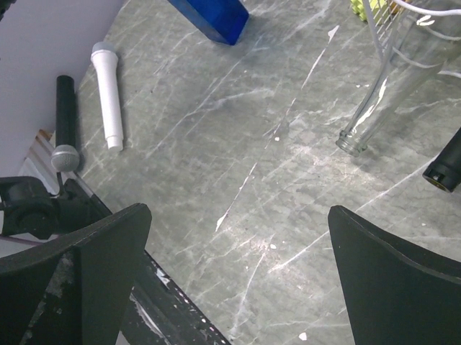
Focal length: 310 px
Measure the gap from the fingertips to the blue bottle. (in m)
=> 0.403 m.
